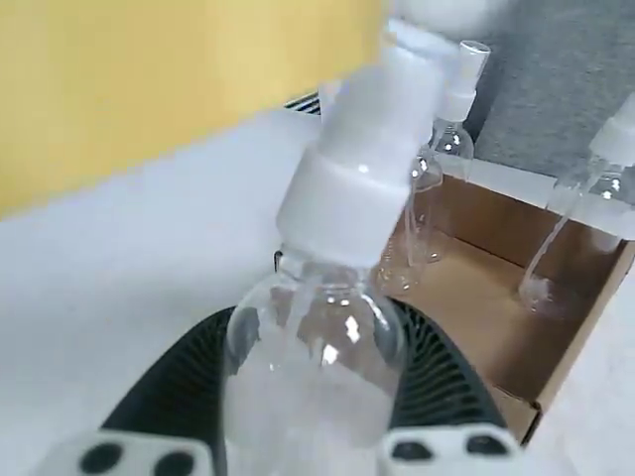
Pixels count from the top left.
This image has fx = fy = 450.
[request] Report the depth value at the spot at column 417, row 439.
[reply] Approximately 7.6 cm.
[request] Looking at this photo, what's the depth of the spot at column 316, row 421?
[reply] Its depth is about 10.3 cm.
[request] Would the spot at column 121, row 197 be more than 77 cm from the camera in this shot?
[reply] no
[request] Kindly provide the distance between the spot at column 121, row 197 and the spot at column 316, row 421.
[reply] 32.5 cm
